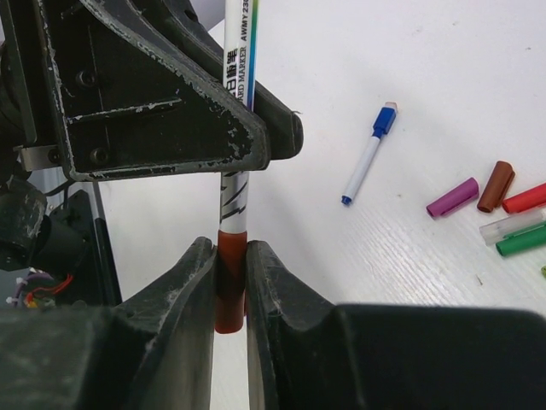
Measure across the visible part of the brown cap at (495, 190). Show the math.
True size ~ 4.3 cm
Endpoints: (485, 212), (508, 163)
Apparent size = sqrt((508 - 485)**2 + (212 - 163)**2) = 54 px
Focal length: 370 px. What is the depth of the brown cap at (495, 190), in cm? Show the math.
Distance from the camera = focal length * true size / apparent size = 370 * 4.3 / 54 = 29.5 cm
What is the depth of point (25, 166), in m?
0.144
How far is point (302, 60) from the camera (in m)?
0.451
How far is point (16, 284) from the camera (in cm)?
50.8
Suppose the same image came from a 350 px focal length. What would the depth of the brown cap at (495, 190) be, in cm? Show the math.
Distance from the camera = focal length * true size / apparent size = 350 * 4.3 / 54 = 27.9 cm
